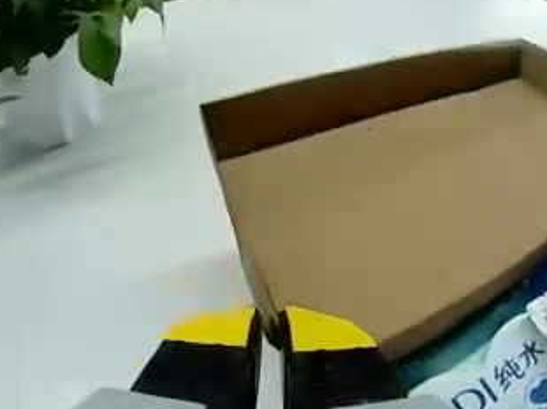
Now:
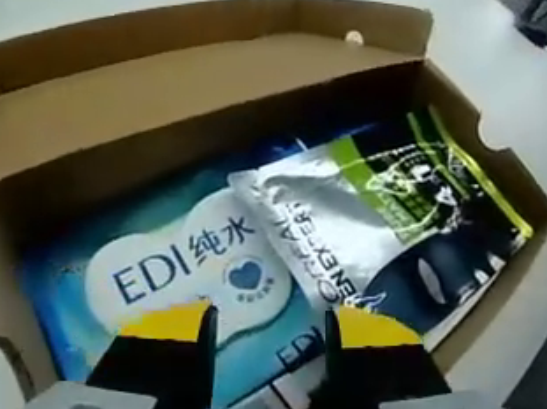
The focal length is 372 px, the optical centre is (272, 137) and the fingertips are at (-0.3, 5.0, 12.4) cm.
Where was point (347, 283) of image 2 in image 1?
out of view
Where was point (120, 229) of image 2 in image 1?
[426, 370]
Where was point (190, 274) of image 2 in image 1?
[498, 401]
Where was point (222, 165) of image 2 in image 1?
[513, 296]
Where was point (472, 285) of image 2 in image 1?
out of view
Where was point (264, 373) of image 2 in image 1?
out of view
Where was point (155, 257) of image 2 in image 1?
[466, 391]
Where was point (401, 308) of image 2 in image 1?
out of view
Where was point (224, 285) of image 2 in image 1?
[525, 404]
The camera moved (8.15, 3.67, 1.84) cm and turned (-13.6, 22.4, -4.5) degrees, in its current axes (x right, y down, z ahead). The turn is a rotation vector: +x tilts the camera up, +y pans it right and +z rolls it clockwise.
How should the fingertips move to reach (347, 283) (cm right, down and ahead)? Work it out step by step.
In image 1: out of view, so can't triangulate
Depth by eye ≈ 15.8 cm
Right of the camera ≈ 3.4 cm
Down from the camera ≈ 6.6 cm
Offset = (right, down, depth) - fingertips = (3.4, 6.6, 15.8) - (-0.3, 5.0, 12.4) = (3.7, 1.6, 3.4) cm
Would closing now pinch that exact spot? no
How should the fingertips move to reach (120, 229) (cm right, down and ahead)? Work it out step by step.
In image 1: (426, 370)
Lens distortion: too large to triangulate
Depth by eye ≈ 17.4 cm
Right of the camera ≈ -7.8 cm
Down from the camera ≈ 4.7 cm
Offset = (right, down, depth) - fingertips = (-7.8, 4.7, 17.4) - (-0.3, 5.0, 12.4) = (-7.5, -0.3, 5.0) cm
Would closing now pinch that exact spot? no
